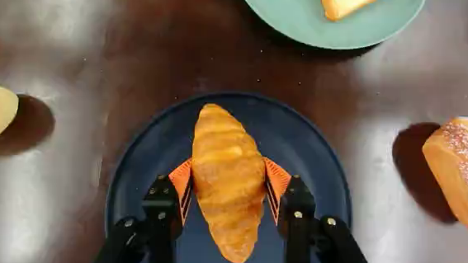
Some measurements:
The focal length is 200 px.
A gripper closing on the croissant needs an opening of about 5.8 cm.
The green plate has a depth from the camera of 23.4 cm.
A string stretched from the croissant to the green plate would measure 21.8 cm.
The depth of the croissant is 15.7 cm.
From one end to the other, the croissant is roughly 13.1 cm.
